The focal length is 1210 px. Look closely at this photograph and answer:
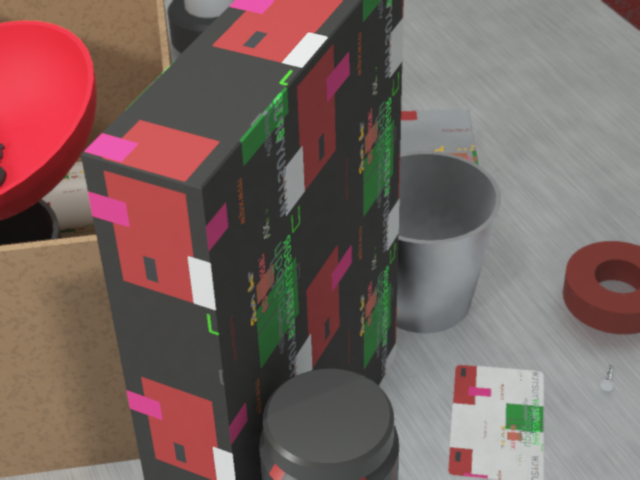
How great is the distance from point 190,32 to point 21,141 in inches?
12.07

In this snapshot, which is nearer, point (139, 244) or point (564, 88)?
point (139, 244)

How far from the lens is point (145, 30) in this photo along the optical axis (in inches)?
33.88

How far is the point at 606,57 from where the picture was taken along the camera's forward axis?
101.4 cm

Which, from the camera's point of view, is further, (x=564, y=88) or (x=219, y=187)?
(x=564, y=88)

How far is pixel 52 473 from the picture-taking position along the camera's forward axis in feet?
2.30

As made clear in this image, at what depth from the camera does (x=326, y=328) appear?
62.1cm

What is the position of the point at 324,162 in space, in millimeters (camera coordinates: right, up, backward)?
(2, 35, -555)

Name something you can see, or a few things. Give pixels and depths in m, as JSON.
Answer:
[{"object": "cup", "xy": [441, 213], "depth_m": 0.796}]

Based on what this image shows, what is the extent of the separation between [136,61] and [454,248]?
0.974 ft

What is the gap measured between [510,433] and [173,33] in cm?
48.3

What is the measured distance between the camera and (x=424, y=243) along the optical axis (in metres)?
0.71

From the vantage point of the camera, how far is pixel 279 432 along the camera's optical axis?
53.5 cm

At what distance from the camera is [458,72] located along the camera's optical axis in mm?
1002

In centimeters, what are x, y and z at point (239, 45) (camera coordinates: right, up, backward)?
(-3.4, 8.3, -51.7)

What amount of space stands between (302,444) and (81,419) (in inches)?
7.69

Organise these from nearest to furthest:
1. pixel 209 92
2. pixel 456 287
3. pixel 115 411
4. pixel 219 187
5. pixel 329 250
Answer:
1. pixel 219 187
2. pixel 209 92
3. pixel 329 250
4. pixel 115 411
5. pixel 456 287

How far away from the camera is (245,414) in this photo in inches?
21.58
